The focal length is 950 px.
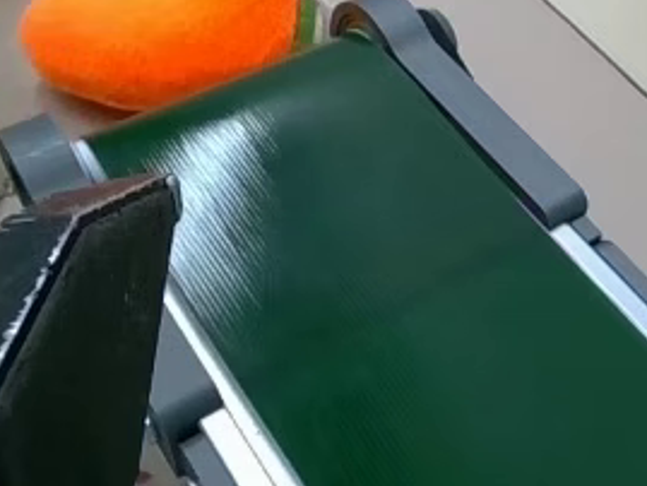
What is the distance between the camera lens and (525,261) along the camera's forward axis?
20.7cm

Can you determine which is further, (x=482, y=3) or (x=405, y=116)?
(x=482, y=3)

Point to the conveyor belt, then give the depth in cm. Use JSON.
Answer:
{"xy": [441, 378], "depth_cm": 19.1}

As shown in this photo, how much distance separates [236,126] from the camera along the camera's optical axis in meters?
0.233

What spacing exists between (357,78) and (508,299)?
74 mm

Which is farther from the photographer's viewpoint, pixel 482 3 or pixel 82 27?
pixel 482 3

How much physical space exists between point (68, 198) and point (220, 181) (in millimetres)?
138

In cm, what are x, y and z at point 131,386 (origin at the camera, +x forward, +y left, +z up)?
(8.8, 1.7, -1.3)

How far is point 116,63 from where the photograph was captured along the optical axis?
0.292 metres

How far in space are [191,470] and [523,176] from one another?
0.098 meters

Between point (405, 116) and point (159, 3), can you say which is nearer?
point (405, 116)

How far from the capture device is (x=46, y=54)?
30.1 centimetres

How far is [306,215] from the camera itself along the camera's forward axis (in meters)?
0.215

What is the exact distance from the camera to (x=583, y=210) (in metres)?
0.217

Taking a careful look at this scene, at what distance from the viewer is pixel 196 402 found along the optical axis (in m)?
0.186

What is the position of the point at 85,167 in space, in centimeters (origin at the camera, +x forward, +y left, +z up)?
(22.2, 5.4, 1.8)

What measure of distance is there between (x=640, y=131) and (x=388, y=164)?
133mm

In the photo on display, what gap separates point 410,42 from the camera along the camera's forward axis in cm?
24.4
